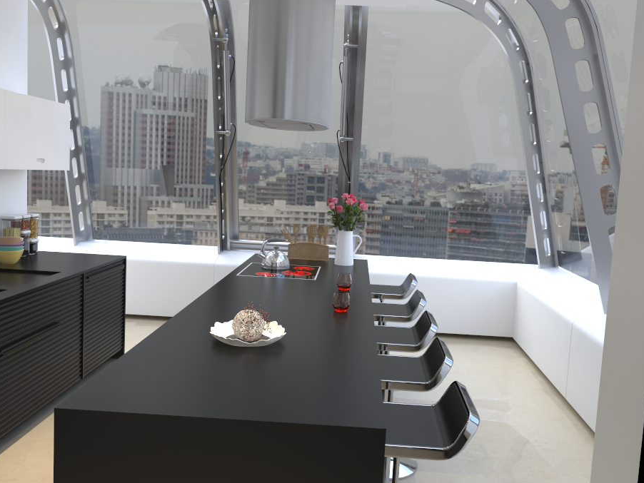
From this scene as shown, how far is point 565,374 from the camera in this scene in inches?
183

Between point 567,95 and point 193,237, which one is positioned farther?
point 193,237

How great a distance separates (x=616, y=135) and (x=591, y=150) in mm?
186

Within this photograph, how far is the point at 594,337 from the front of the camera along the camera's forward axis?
412cm

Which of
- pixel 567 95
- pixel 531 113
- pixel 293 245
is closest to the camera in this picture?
pixel 567 95

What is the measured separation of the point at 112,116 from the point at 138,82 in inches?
18.2

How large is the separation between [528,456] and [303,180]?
12.3 ft

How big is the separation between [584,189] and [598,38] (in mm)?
1027

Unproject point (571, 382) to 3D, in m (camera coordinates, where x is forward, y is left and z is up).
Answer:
(4.48, -1.78, -1.01)

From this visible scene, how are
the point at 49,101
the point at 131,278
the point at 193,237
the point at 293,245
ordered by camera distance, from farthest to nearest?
the point at 193,237
the point at 131,278
the point at 293,245
the point at 49,101

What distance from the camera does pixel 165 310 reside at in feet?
21.5

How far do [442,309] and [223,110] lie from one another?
2.98 meters

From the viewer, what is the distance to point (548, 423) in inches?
168

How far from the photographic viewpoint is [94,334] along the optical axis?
4639 millimetres

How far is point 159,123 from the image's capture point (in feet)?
21.3

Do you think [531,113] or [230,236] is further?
[230,236]

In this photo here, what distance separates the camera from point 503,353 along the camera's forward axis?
595 cm

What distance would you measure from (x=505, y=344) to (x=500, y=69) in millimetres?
2701

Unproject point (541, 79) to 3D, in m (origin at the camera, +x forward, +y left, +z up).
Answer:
(5.74, -2.01, 1.49)

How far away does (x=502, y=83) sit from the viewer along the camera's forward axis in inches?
240

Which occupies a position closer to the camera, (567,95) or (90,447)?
(90,447)

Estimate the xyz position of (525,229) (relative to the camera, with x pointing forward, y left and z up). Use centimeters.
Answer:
(665, -216, 13)

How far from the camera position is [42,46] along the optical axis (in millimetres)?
6290
